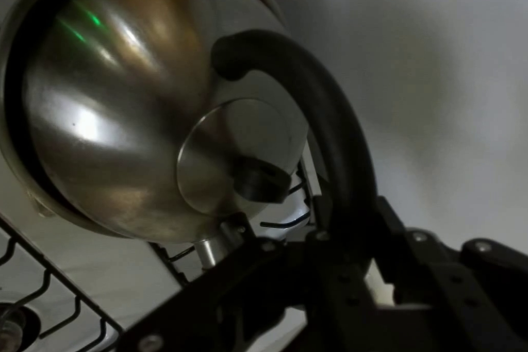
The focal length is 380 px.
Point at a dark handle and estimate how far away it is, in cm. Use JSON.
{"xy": [256, 49], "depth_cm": 14.8}
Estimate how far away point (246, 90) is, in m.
0.189
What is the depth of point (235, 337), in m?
0.105
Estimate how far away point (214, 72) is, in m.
0.178
